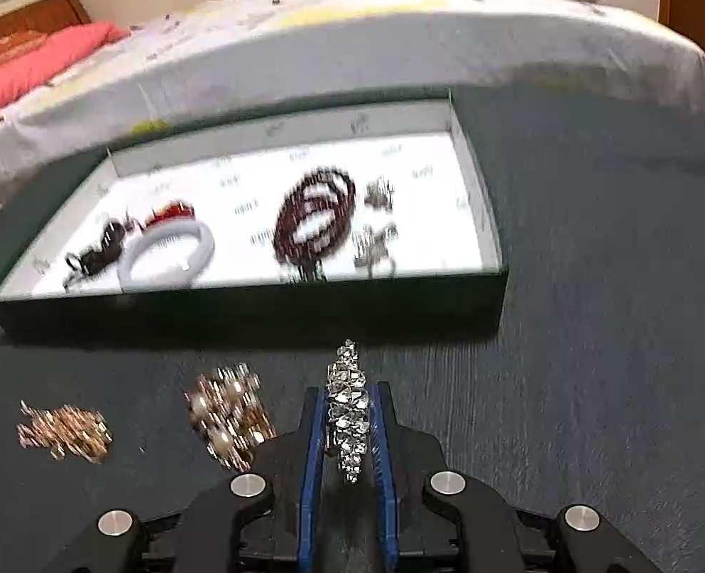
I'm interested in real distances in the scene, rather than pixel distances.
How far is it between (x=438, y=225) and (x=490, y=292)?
0.268 feet

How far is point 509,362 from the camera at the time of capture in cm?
17.6

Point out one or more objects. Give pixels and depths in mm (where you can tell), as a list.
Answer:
- gold chain (64, 430)
- crystal brooch (348, 414): 121 mm

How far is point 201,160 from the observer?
0.366 metres

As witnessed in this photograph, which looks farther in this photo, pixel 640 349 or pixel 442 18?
pixel 442 18

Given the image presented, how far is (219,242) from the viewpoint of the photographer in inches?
10.62

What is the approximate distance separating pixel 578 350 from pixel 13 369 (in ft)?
1.066

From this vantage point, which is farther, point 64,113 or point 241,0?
point 241,0

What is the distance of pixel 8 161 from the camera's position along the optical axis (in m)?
0.631

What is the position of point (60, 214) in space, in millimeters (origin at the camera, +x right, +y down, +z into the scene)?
(-246, -62, 306)

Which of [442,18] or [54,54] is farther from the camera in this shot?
[54,54]

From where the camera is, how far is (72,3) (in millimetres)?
1552

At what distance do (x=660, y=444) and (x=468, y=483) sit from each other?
11.7 cm

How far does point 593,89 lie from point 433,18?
219 mm

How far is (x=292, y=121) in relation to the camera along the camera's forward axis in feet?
1.116

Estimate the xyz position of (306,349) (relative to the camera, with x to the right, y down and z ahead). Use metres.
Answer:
(-0.021, 0.029, 0.198)

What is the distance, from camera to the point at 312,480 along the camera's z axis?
0.082m

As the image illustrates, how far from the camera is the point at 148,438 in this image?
0.567 ft
